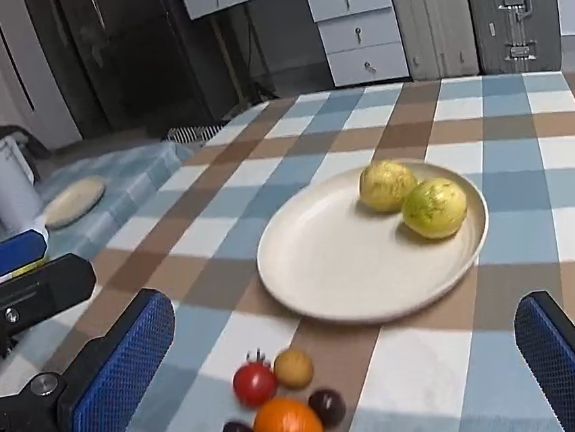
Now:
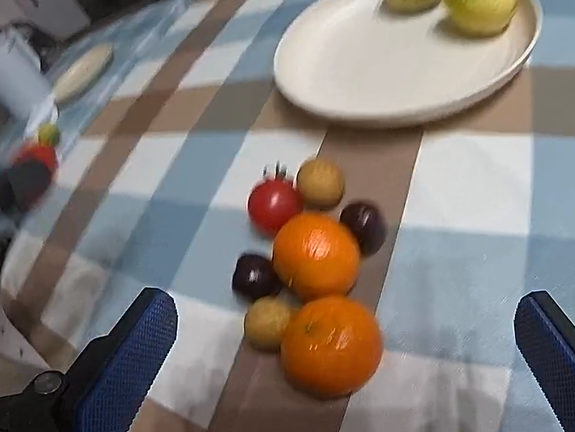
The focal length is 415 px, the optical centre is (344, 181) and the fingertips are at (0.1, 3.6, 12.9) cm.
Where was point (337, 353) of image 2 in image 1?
out of view
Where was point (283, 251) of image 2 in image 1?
[262, 426]
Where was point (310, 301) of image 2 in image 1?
out of view
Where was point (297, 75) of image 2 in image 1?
[276, 269]
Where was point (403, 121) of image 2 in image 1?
[363, 321]
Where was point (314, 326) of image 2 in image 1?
out of view
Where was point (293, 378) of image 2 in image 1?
out of view
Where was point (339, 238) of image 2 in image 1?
[306, 419]
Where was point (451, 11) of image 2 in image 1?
[410, 220]
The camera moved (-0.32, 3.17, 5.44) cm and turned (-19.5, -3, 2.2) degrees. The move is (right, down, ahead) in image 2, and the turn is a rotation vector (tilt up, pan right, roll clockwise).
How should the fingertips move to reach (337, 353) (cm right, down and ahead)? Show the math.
Same point in image 1: out of view, so can't triangulate
Depth ≈ 14.2 cm
Right of the camera ≈ -0.2 cm
Down from the camera ≈ 6.2 cm
From the fingertips = (right, down, depth) − fingertips = (-0.2, 6.2, 14.2) − (0.1, 3.6, 12.9) = (-0.3, 2.6, 1.3) cm
Between the fingers? no
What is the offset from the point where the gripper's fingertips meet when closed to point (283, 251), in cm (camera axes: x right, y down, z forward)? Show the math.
Same point in image 1: (262, 426)
Lens distortion: too large to triangulate
Depth ≈ 17.6 cm
Right of the camera = (x − centre x) × depth / focal length = (283 − 344) × 17.6 / 415 = -2.6 cm
Down from the camera = (y − centre y) × depth / focal length = (251 − 181) × 17.6 / 415 = 3.0 cm
From the fingertips = (right, down, depth) − fingertips = (-2.6, 3.0, 17.6) − (0.1, 3.6, 12.9) = (-2.7, -0.6, 4.7) cm
Between the fingers? no
